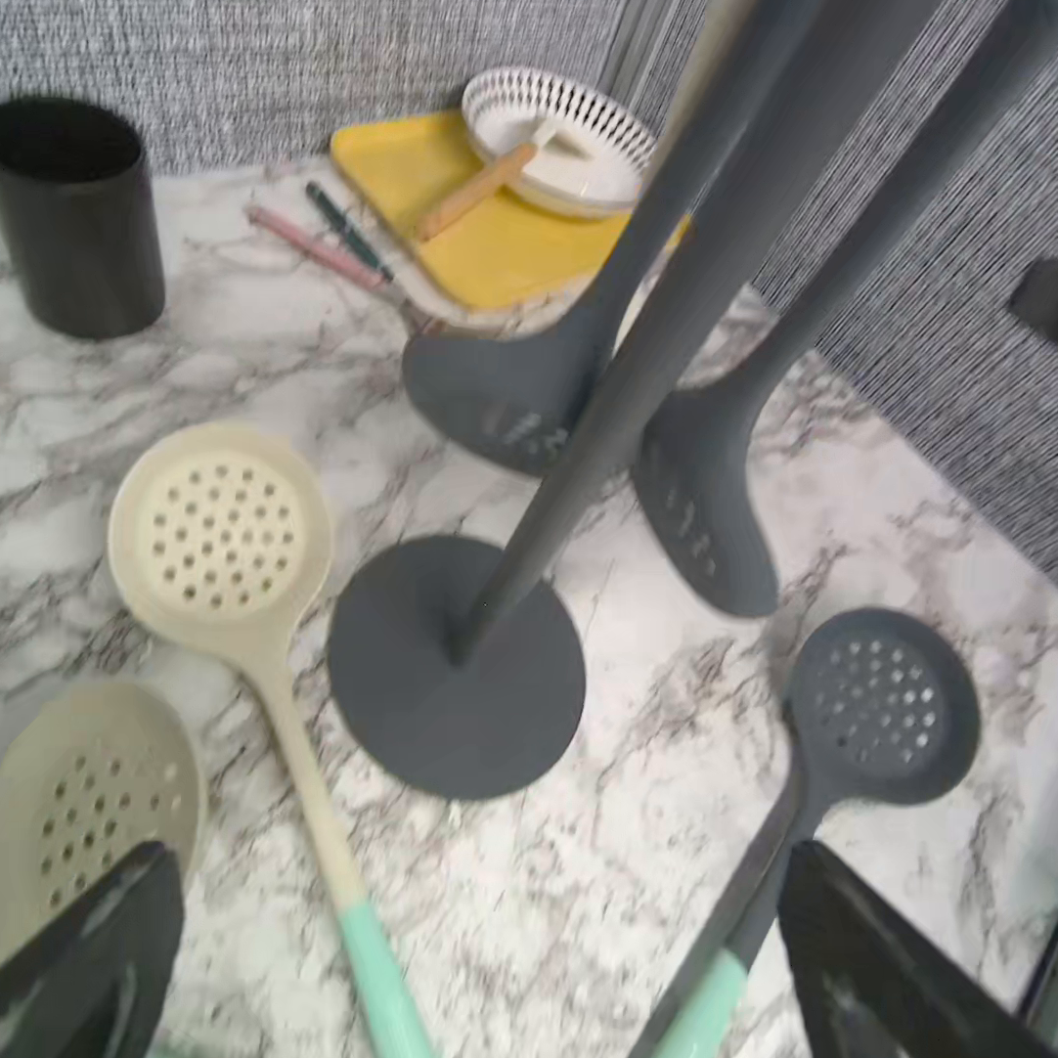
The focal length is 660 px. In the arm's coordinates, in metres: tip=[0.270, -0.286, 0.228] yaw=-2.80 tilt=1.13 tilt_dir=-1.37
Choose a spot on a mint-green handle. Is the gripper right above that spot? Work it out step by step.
Mint-green handle: pixel (398, 1032)
Where the gripper would land: (315, 968)
Error right in the image ≈ 0.034 m
Error up in the image ≈ -0.018 m
Image right, in the arm's axes = (cos(yaw), sin(yaw)) = (cos(-2.80), sin(-2.80)) = (-0.942, -0.335)
Image up, in the arm's axes = (-sin(yaw), cos(yaw)) = (0.335, -0.942)
Move = error right · image right + error up · image up = 0.034 · (-0.942, -0.335) + (-0.018) · (0.335, -0.942) = (-0.038, 0.006) m
Target = tip + move = (0.270, -0.286) + (-0.038, 0.006) = (0.232, -0.280) m
Length of the move = √((-0.038)² + 0.006²) = 0.038 m
Lined up (within 0.02 m)? 0.038 ≥ 0.02, so no
